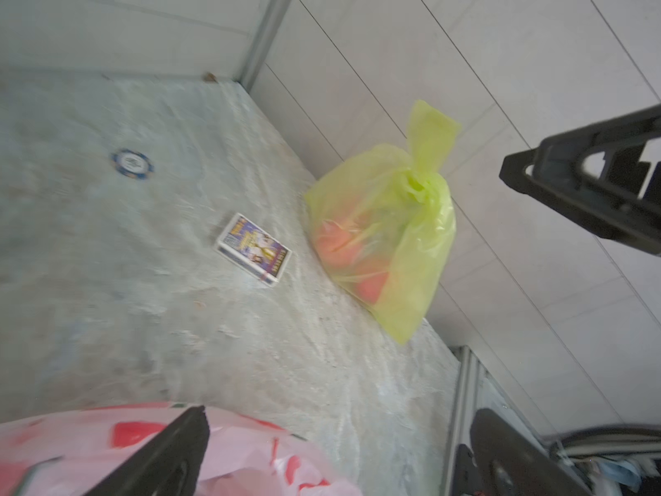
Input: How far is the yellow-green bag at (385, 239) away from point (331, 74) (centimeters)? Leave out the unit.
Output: 31.9
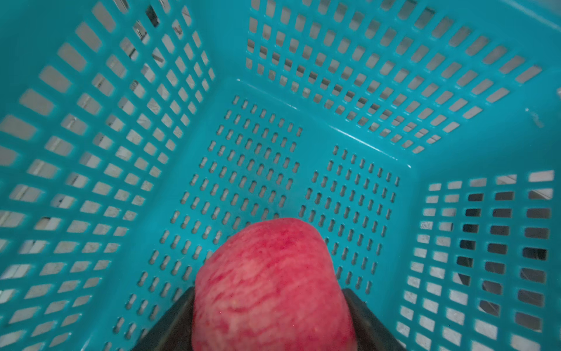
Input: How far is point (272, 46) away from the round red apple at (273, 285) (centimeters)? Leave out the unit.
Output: 14.6
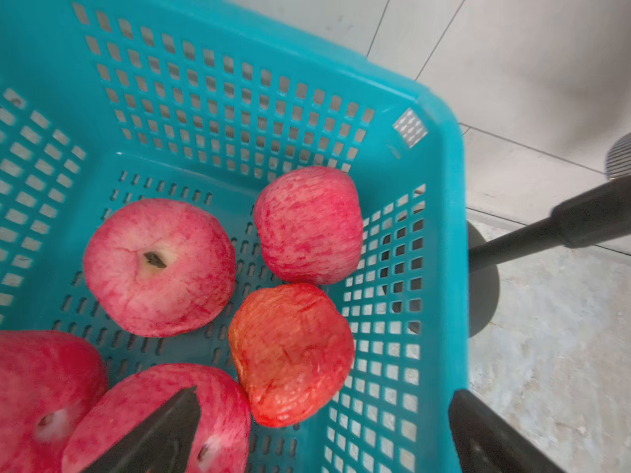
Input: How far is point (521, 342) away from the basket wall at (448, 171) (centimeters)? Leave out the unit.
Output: 19.5
